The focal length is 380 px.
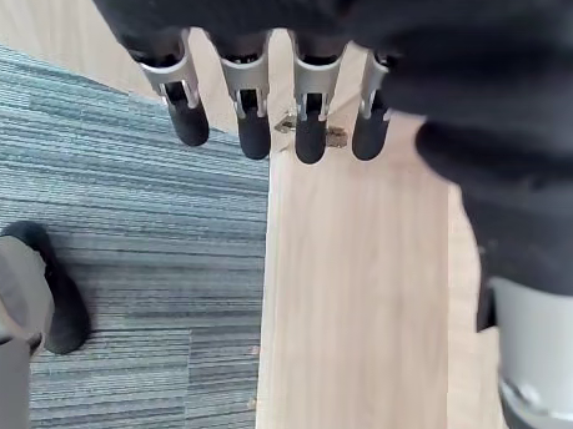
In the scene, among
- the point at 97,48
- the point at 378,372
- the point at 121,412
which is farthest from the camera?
the point at 378,372

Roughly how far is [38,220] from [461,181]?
0.626m

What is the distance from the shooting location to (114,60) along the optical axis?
476 millimetres

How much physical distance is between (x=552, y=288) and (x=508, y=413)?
33mm

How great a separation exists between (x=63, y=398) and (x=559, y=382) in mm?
643

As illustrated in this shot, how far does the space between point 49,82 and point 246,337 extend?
0.497 meters

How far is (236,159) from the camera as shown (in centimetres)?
67.6

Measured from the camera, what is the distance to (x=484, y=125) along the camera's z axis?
0.050 metres

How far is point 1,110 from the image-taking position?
553 millimetres

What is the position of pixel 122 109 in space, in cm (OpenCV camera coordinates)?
(-25.7, -16.6, 61.4)

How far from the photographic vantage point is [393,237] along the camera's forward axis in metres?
0.688

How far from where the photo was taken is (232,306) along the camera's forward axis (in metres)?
0.646

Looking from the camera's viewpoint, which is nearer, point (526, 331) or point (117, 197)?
point (526, 331)

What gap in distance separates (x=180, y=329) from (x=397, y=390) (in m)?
0.392

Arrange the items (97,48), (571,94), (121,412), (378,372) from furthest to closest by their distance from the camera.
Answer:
(378,372) > (121,412) > (97,48) > (571,94)

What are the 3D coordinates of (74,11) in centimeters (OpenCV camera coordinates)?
(-21.1, -20.2, 39.4)

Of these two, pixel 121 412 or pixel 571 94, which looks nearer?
pixel 571 94

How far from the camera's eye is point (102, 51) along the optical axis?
46.1 cm

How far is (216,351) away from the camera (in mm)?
628

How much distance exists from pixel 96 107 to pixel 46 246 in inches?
8.66

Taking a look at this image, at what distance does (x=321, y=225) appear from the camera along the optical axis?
0.642 metres

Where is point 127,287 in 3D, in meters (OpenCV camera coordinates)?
(-0.242, 0.112, 0.588)

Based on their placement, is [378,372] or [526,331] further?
[378,372]
